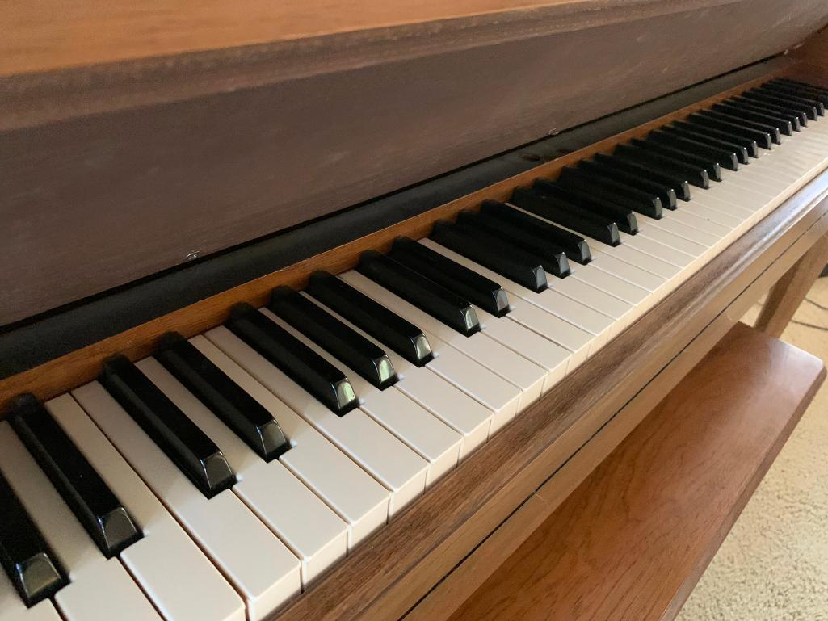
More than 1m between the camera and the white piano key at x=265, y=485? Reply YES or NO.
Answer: NO.
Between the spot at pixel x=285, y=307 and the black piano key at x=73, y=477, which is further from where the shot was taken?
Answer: The spot at pixel x=285, y=307.
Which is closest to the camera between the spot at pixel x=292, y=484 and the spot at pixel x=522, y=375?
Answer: The spot at pixel x=292, y=484.
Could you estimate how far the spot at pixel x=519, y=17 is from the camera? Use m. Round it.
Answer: 0.45m.
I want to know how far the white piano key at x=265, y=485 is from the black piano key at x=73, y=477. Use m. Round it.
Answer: 0.08m.
